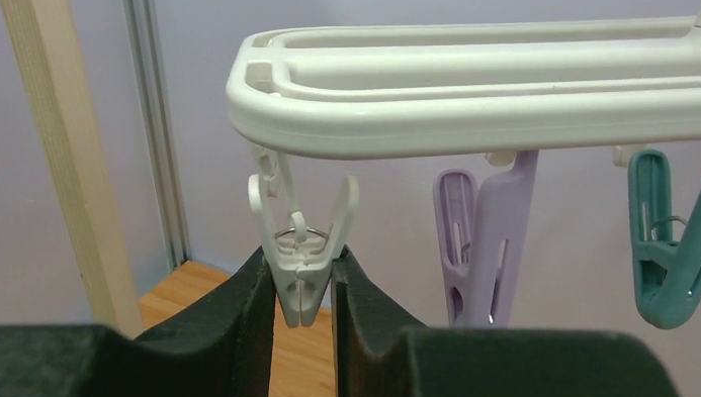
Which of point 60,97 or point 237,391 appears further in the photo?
point 60,97

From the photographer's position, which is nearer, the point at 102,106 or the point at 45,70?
the point at 45,70

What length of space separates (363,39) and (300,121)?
9.2 cm

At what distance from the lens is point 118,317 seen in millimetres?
207

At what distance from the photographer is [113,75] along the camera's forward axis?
60.0 centimetres

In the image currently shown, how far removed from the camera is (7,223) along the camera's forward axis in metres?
0.511

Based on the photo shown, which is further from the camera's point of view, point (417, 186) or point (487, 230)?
point (417, 186)

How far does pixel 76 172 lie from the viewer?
0.171 meters

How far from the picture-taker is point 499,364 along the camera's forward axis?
0.109ft

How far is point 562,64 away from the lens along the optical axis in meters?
0.146

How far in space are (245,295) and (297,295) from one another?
3.5 centimetres

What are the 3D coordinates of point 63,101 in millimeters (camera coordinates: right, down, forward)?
(-111, -37, 160)

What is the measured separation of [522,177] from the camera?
128 mm

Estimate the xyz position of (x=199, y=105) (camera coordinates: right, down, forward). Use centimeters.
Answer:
(-23.1, -14.3, 65.3)

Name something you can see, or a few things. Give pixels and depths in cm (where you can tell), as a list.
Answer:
- white clip [299,222]
- teal clip [678,251]
- lilac clip [486,230]: 13.8 cm

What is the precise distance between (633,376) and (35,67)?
190 millimetres

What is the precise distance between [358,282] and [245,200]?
617mm

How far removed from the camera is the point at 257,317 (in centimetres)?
10.4
